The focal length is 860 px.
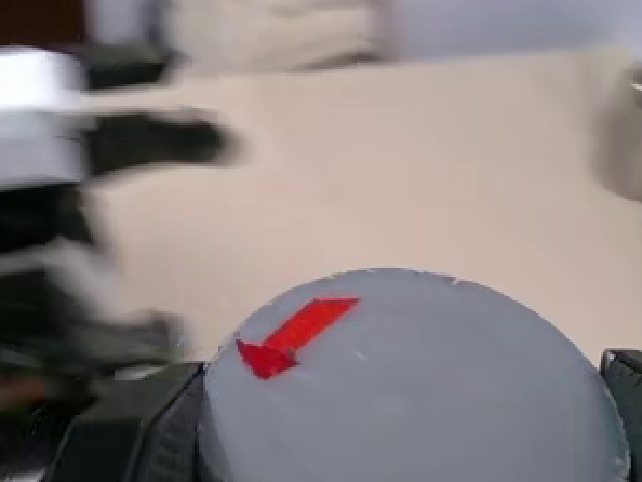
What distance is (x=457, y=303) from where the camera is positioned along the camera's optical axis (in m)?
0.107

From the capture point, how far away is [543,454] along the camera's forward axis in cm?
8.8

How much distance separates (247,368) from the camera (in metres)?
0.099

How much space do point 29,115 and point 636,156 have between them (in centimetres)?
53.9

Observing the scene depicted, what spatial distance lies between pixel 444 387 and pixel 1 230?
0.132m

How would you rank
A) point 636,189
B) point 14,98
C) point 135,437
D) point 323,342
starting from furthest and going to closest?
1. point 636,189
2. point 14,98
3. point 323,342
4. point 135,437

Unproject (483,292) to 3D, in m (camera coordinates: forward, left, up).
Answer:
(0.109, -0.021, -0.007)

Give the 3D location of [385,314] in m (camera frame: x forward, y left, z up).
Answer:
(0.106, -0.008, -0.009)

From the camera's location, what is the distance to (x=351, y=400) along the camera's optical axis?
0.094 meters

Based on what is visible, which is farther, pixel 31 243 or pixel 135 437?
pixel 31 243

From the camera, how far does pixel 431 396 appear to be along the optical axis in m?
0.095

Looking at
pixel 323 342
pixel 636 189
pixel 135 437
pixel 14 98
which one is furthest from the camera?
pixel 636 189

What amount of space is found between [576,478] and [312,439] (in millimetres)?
28

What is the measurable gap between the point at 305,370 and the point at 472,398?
19mm

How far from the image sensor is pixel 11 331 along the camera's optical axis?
7.96 inches

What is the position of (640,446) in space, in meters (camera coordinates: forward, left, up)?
(0.094, -0.036, -0.023)

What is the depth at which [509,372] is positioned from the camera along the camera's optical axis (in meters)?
0.098

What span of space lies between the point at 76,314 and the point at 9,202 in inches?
1.31

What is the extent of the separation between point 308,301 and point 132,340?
0.121m

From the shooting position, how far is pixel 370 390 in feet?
0.313

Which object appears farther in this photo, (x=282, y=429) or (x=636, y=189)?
(x=636, y=189)

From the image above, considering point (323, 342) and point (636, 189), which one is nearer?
point (323, 342)

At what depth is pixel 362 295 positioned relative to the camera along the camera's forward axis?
109mm
